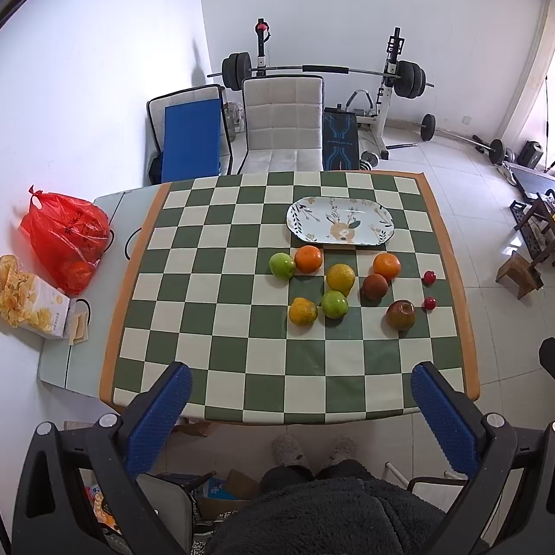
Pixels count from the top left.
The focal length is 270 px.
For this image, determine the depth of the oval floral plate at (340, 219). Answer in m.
~0.670 meters
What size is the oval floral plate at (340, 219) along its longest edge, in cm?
~27.8 centimeters
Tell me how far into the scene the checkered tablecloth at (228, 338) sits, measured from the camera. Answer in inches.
~21.1 inches
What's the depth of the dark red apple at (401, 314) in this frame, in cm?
~50.6 centimeters
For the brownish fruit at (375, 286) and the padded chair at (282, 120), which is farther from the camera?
the padded chair
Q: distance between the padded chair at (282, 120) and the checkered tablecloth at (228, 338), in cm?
~113.1 centimeters
